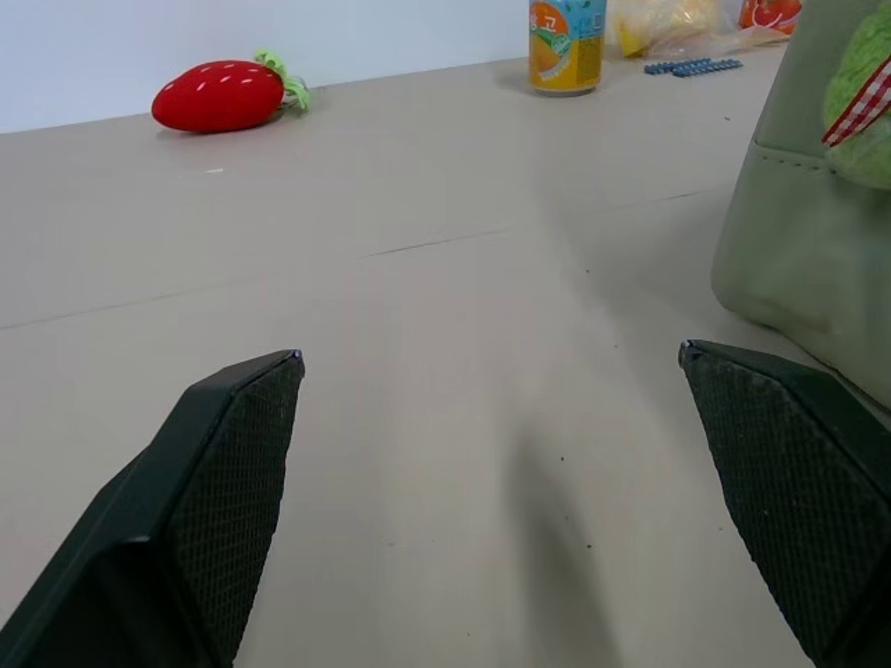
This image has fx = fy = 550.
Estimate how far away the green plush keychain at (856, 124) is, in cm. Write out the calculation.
Real size ≈ 3.8 cm
Opposite edges: (856, 31), (856, 181)
Apparent size = 181 - 31 = 150 px
Distance = focal length * real size / apparent size = 550 * 3.8 / 150 = 13.9 cm
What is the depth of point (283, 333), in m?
0.218
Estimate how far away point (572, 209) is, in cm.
28.8
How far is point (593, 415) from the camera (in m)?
0.166
